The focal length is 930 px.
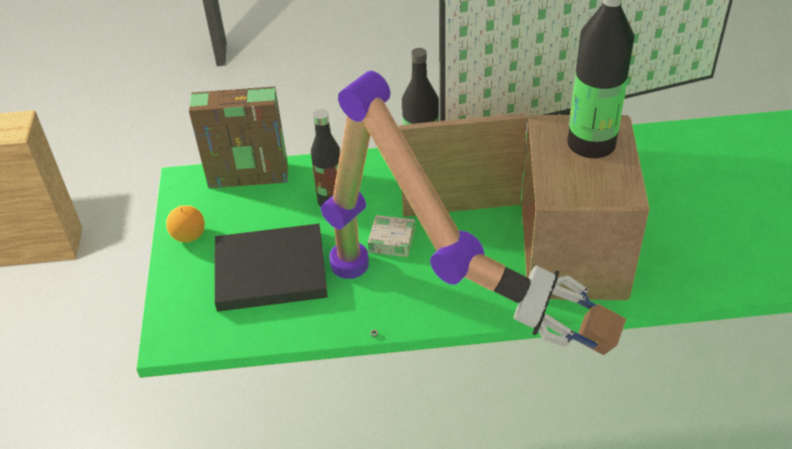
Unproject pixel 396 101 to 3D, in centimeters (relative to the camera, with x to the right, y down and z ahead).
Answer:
(0.2, -44.4, 335.1)

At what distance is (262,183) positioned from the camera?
1990 mm

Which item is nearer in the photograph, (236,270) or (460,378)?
(236,270)

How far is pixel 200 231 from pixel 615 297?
2.694ft

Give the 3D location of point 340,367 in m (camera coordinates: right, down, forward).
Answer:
(-0.152, 0.391, 2.541)

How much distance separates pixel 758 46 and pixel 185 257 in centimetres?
254.3

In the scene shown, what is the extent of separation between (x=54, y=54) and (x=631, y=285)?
2.738 metres

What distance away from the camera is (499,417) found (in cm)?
241.0

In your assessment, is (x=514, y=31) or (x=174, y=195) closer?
(x=514, y=31)

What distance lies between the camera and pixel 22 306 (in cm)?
273.9

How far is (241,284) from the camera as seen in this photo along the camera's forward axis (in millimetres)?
1757

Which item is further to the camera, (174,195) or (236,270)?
(174,195)

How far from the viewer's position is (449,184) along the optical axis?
185.3cm

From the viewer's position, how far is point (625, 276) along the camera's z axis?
168.4 centimetres

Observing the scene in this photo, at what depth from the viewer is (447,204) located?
1.892m

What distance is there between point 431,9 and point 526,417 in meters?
1.935

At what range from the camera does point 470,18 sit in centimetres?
165.9
